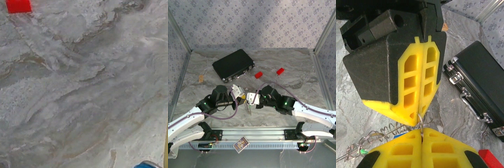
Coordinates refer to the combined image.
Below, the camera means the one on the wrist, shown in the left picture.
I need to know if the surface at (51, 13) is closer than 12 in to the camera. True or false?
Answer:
False.
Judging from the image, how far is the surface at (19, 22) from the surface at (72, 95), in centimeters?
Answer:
I'd say 15.3 cm.
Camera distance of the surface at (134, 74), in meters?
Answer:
Maybe 0.385 m.
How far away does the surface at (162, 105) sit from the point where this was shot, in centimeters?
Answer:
Somewhere near 35.1 cm.
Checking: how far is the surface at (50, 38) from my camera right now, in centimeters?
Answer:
43.5 cm, roughly.
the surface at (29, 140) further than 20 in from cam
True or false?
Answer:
False.
